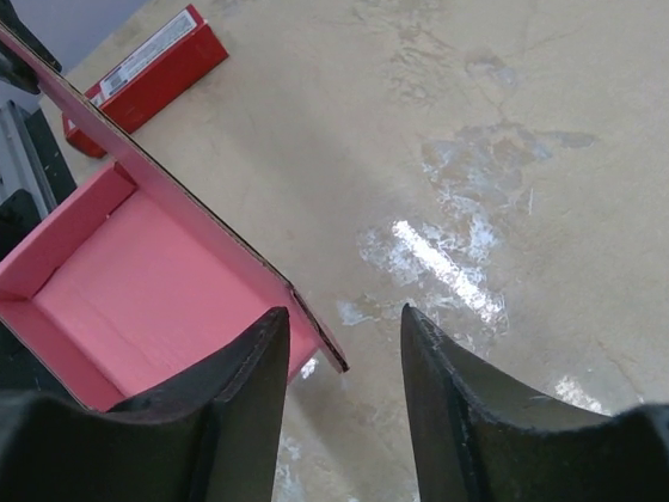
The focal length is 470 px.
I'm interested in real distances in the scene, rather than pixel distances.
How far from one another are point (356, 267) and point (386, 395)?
0.091m

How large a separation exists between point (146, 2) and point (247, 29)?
21.6 centimetres

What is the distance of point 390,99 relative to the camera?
1.264 feet

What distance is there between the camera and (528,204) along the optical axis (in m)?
0.300

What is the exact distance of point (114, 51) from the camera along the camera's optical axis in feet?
1.987

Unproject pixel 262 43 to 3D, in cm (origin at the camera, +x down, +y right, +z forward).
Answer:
(-21.3, -7.4, 48.8)

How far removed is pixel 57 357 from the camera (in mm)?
206

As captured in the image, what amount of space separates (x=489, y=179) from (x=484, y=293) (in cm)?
8.2

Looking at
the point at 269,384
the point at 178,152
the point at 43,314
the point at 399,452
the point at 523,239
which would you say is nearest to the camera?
the point at 269,384

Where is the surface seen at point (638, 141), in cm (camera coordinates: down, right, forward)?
(-6.9, 19.1, 28.8)

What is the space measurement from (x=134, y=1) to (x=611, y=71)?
60.6cm

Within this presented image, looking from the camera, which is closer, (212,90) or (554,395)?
(554,395)

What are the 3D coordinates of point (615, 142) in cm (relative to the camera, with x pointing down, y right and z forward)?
(-6.9, 18.0, 29.4)

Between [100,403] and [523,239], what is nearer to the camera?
[100,403]

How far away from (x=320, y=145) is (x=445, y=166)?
0.111m

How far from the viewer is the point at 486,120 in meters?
0.339

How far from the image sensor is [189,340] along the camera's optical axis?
217 mm

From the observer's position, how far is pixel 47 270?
0.225 metres

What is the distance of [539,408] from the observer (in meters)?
0.068

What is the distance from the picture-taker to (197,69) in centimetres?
49.5

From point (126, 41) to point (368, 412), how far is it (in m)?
0.565

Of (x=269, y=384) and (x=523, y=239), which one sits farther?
(x=523, y=239)

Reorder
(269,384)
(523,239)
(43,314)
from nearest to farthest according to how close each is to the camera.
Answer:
(269,384), (43,314), (523,239)
